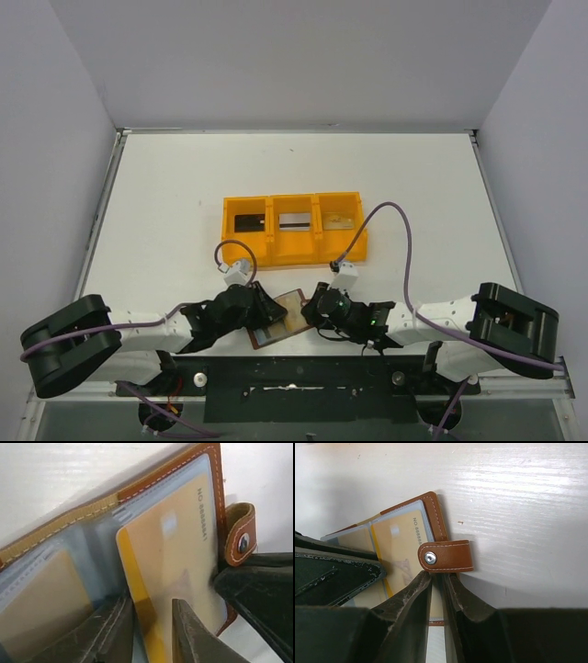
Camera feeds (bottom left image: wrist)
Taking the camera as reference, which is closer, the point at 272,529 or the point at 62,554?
the point at 62,554

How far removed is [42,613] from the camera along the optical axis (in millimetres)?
126

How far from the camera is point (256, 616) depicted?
0.181 metres

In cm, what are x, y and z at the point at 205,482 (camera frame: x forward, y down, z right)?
(16.9, -3.1, 2.6)

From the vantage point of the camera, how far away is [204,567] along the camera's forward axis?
0.183 m

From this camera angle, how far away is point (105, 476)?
13.7cm

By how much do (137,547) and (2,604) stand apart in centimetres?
5.0

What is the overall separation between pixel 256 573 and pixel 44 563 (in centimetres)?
9.8

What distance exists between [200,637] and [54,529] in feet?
0.190

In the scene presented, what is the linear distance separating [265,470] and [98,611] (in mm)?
134

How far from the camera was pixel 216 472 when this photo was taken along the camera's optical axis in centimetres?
17.5

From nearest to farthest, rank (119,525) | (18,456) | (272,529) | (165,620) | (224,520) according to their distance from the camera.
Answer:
(18,456) < (119,525) < (165,620) < (224,520) < (272,529)

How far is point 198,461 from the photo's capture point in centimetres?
16.5

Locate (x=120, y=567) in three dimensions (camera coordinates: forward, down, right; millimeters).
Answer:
(144, 5, -9)

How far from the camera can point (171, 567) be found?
162 millimetres

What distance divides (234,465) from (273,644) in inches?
3.44

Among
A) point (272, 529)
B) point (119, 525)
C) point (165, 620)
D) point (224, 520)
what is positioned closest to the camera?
point (119, 525)

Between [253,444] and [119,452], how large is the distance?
0.291 feet

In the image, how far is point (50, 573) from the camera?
12.5cm

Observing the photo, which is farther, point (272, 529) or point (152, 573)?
point (272, 529)

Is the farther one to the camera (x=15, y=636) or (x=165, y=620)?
(x=165, y=620)

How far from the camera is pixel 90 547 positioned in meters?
0.133

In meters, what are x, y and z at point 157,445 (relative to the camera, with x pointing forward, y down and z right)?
(0.151, -0.041, 0.004)
